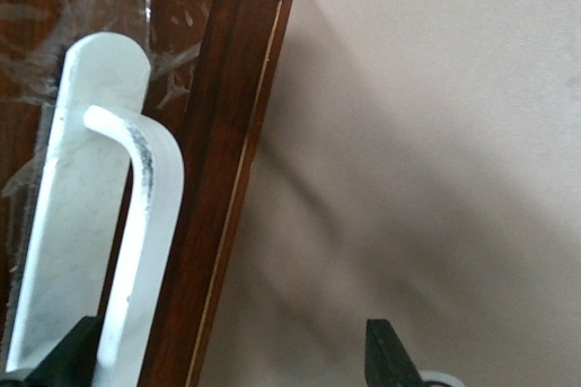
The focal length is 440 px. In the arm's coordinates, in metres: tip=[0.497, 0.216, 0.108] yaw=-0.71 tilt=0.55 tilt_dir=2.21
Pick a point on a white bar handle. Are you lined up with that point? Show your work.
White bar handle: at (128, 258)
Going straight down, the gripper lands at: (345, 239)
Gap right in the picture ~ -0.008 m
Gap up in the picture ~ 0.026 m, ignoring height (the point only appears below the landing spot because of the viewpoint)
Picture right, in the arm's axes = (cos(yaw), sin(yaw)) = (cos(-0.71), sin(-0.71)) = (0.758, -0.652)
Picture up, in the arm's axes = (-sin(yaw), cos(yaw)) = (0.652, 0.758)
Move = gap right * picture right + gap up * picture up = -0.008 * (0.758, -0.652) + 0.026 * (0.652, 0.758) = (0.011, 0.025) m
New position = tip + move = (0.497, 0.216) + (0.011, 0.025) = (0.508, 0.241) m
Distance to move = sqrt(0.011**2 + 0.025**2) = 0.027 m
Lined up (within 0.02 m)? 0.027 >= 0.02, so no
